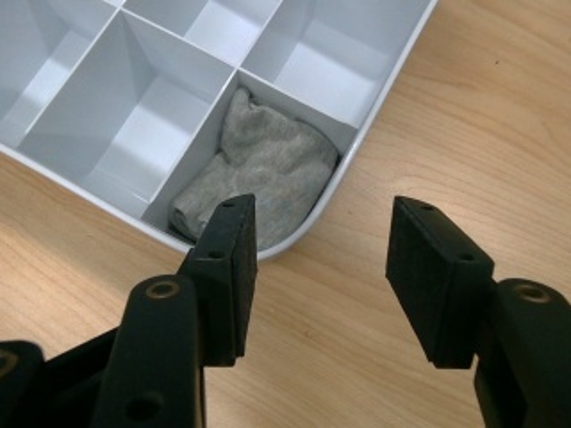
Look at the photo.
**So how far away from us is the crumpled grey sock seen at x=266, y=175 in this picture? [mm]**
180 mm

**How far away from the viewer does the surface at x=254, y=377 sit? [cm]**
19.7 cm

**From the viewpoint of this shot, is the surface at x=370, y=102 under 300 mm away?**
Yes

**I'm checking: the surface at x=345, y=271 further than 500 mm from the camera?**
No

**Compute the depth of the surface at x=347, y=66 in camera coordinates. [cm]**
22.9 cm

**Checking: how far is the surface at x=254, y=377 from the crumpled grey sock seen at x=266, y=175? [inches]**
4.0 in

